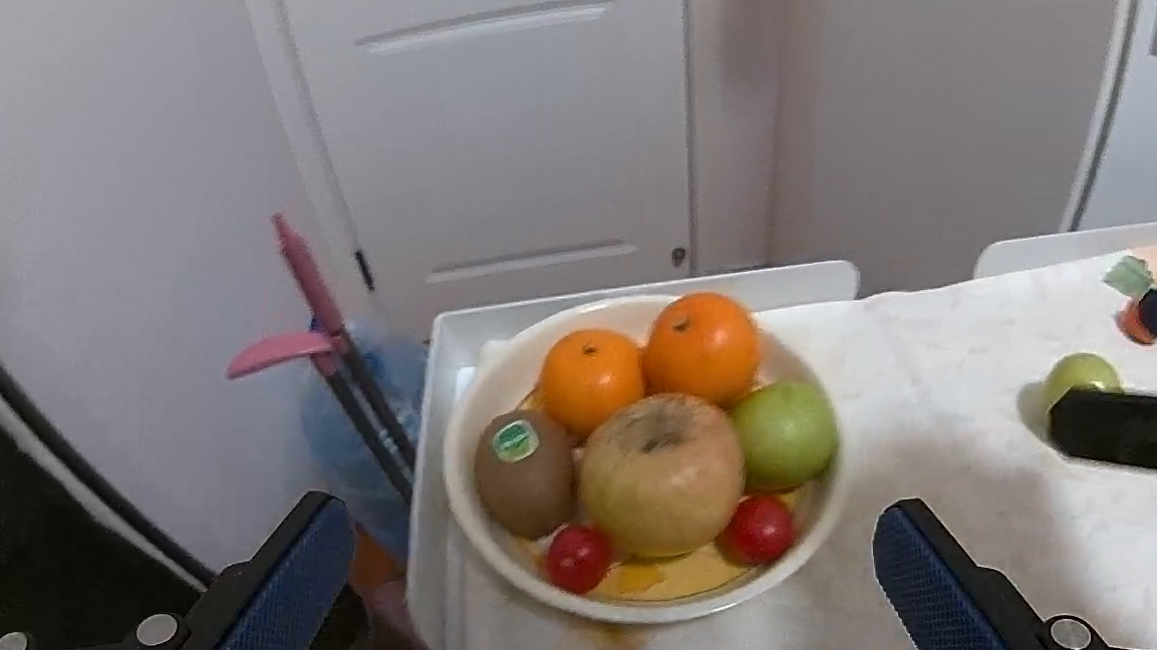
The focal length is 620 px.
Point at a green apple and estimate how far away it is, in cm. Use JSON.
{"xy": [785, 434], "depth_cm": 26.7}
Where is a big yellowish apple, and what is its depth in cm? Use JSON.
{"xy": [659, 474], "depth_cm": 23.7}
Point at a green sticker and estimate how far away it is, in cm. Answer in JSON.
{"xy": [515, 440], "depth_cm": 28.2}
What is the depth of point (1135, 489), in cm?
26.2
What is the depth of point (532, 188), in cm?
126.4
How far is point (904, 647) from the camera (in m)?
0.229
